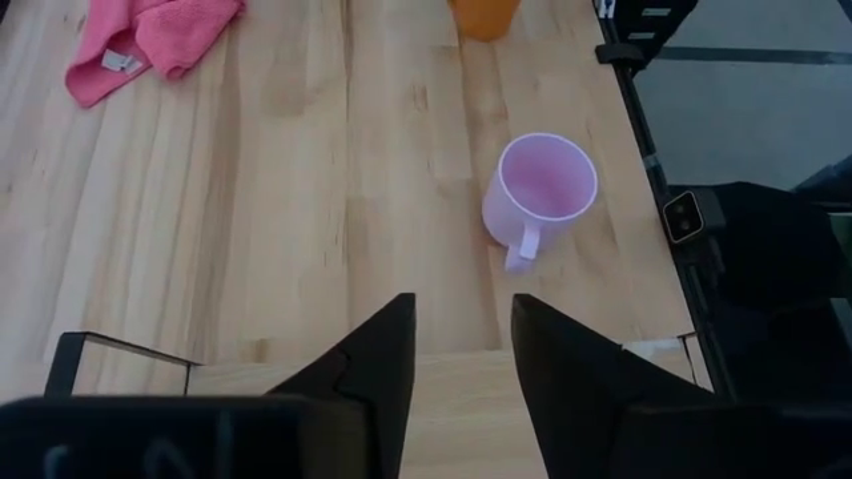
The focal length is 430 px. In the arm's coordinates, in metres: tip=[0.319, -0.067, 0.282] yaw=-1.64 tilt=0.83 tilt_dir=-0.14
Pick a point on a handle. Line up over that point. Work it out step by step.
Handle: at (522, 253)
Going straight down, the gripper lands at: (414, 420)
Gap right in the image ≈ 0.083 m
Gap up in the image ≈ 0.121 m
Image right, in the arm's axes = (cos(yaw), sin(yaw)) = (cos(-1.64), sin(-1.64)) = (-0.069, -0.998)
Image up, in the arm's axes = (-sin(yaw), cos(yaw)) = (0.998, -0.069)
Move = gap right · image right + gap up · image up = 0.083 · (-0.069, -0.998) + 0.121 · (0.998, -0.069) = (0.115, -0.091) m
Target = tip + move = (0.319, -0.067) + (0.115, -0.091) = (0.434, -0.158) m
Distance to move = √(0.115² + (-0.091)²) = 0.147 m
Lined up already (within 0.02 m)? 0.147 ≥ 0.02, so no
